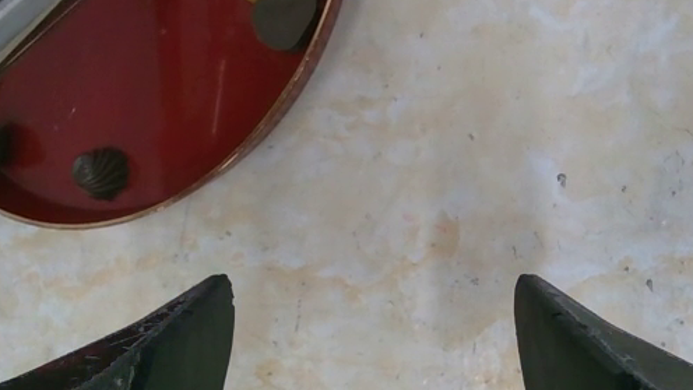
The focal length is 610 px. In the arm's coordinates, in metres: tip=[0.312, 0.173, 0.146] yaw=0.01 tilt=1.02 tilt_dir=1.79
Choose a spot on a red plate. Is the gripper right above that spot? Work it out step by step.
Red plate: at (148, 77)
Where the gripper would land: (470, 281)
Offset right in the picture: about -0.172 m
Offset up in the picture: about 0.108 m
Picture right, in the arm's axes = (cos(yaw), sin(yaw)) = (cos(0.01), sin(0.01)) = (1.000, 0.010)
Picture up, in the arm's axes = (-sin(yaw), cos(yaw)) = (-0.010, 1.000)
Move = offset right * picture right + offset up * picture up = -0.172 * (1.000, 0.010) + 0.108 * (-0.010, 1.000) = (-0.173, 0.106) m
Target = tip + move = (0.312, 0.173) + (-0.173, 0.106) = (0.139, 0.279) m
Distance to move = sqrt((-0.173)^2 + 0.106^2) = 0.203 m
Lined up (within 0.02 m)? 0.203 >= 0.02, so no
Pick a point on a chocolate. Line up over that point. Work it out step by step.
Chocolate: at (284, 14)
Where the gripper would land: (470, 281)
Offset right in the picture: about -0.081 m
Offset up in the picture: about 0.123 m
Picture right, in the arm's axes = (cos(yaw), sin(yaw)) = (cos(0.01), sin(0.01)) = (1.000, 0.010)
Picture up, in the arm's axes = (-sin(yaw), cos(yaw)) = (-0.010, 1.000)
Move = offset right * picture right + offset up * picture up = -0.081 * (1.000, 0.010) + 0.123 * (-0.010, 1.000) = (-0.082, 0.122) m
Target = tip + move = (0.312, 0.173) + (-0.082, 0.122) = (0.230, 0.295) m
Distance to move = sqrt((-0.082)^2 + 0.122^2) = 0.147 m
Already lined up (within 0.02 m)? 0.147 >= 0.02, so no
